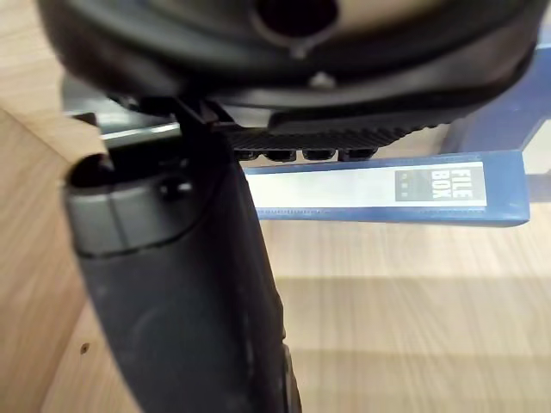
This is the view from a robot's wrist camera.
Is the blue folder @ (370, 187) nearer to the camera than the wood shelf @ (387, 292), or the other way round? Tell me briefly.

The blue folder, by the look of it.

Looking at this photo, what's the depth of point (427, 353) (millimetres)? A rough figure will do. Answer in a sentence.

I'd estimate 248 mm.

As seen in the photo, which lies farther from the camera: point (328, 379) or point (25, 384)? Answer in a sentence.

It's point (25, 384).

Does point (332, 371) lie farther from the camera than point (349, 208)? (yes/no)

Yes.

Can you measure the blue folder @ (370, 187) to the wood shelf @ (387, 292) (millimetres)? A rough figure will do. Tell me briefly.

193 mm or so.

